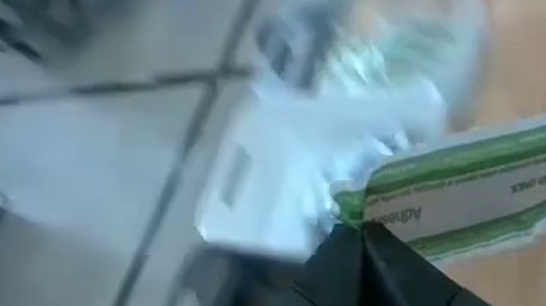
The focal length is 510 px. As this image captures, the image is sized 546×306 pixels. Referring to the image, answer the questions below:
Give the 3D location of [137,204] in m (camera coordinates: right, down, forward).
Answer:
(-0.555, 0.215, 2.151)

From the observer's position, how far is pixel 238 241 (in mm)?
404

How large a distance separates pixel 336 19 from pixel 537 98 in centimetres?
24.3

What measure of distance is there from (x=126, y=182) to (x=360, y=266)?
229.5 centimetres

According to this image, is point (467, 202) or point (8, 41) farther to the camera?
point (8, 41)

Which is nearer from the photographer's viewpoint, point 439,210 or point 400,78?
point 439,210

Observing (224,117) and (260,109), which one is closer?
(260,109)

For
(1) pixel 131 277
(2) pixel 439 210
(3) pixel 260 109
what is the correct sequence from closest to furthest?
1. (2) pixel 439 210
2. (3) pixel 260 109
3. (1) pixel 131 277

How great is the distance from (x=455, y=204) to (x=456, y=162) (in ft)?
0.04

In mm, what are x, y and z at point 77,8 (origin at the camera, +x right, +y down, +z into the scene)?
(-1362, -1013, 3690)

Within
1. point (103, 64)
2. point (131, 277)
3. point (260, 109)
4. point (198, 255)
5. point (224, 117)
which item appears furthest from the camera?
point (103, 64)

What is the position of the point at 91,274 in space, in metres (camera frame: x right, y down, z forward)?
(-0.728, 0.491, 2.094)

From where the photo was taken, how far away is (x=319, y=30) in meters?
0.55

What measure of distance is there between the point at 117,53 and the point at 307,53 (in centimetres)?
267.6

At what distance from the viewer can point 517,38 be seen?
0.43 m

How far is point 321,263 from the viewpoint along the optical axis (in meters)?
0.08

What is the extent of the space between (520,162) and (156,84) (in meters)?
2.55

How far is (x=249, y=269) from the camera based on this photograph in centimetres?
43.7

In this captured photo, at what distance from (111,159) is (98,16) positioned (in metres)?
1.42

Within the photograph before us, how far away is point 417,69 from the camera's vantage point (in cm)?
43.9

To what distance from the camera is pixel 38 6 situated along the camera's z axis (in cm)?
324.9

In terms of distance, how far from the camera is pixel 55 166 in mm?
2748

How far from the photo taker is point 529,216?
0.12 meters
